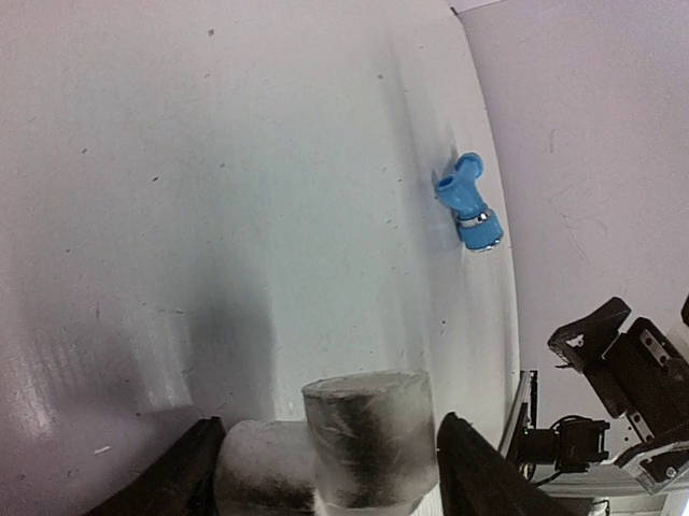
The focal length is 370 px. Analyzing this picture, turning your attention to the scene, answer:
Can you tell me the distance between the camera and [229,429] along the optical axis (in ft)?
0.34

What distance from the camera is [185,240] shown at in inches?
3.94

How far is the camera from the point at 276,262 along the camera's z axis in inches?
5.11

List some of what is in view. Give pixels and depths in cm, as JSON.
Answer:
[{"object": "white fitting", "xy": [366, 436], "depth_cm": 7.3}, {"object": "blue tap", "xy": [468, 203], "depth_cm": 29.1}]

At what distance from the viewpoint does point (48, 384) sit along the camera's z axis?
0.204 ft

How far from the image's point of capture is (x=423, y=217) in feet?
0.83

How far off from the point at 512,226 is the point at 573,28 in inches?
16.34

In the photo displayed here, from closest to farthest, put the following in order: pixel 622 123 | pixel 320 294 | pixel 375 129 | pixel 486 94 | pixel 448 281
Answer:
pixel 320 294 → pixel 375 129 → pixel 448 281 → pixel 622 123 → pixel 486 94

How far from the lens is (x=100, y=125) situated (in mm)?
79

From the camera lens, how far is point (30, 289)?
0.06 metres

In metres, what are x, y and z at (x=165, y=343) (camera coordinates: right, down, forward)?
(-0.046, 0.025, 0.090)

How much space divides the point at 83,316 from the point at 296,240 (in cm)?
8.4

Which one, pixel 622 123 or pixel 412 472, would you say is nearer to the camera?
pixel 412 472

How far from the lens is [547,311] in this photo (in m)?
0.61

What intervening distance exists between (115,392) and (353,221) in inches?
5.05

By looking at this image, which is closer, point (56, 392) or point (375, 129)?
point (56, 392)

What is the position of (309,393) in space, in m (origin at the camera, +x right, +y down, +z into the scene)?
(-0.006, 0.033, 0.081)

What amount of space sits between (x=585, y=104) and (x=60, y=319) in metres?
0.75
